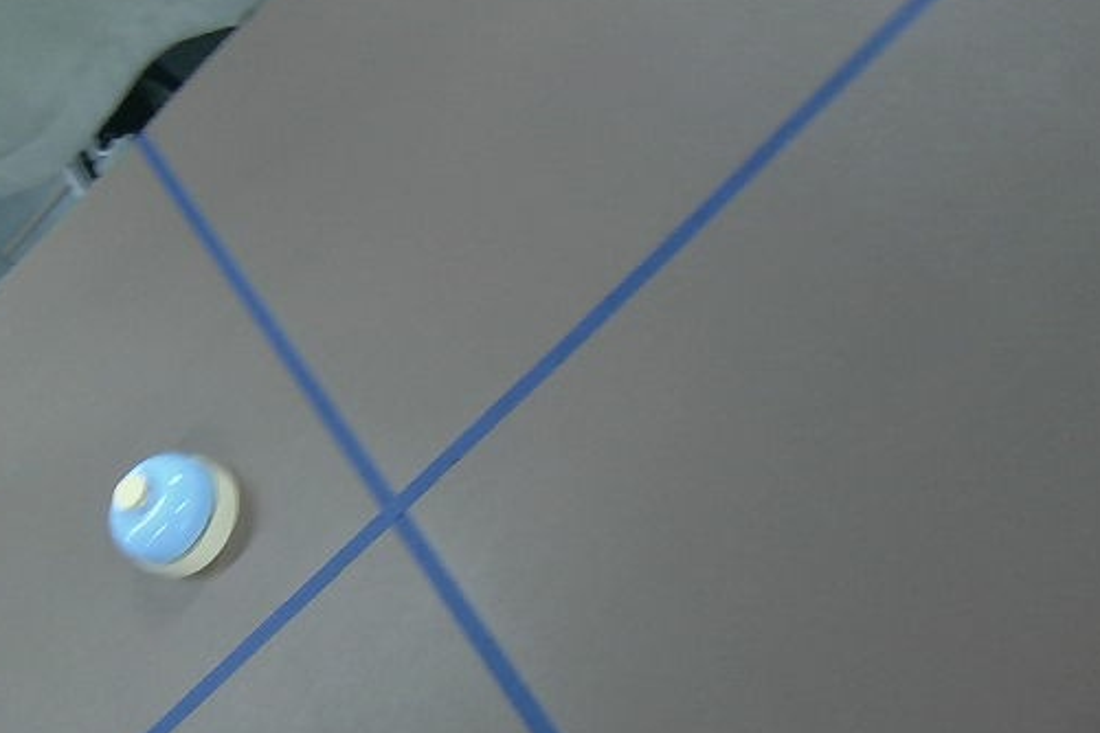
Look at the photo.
<question>Give your best guess for how wide the light-blue bell is.
(A) 6.3 cm (B) 3.1 cm</question>
<answer>A</answer>
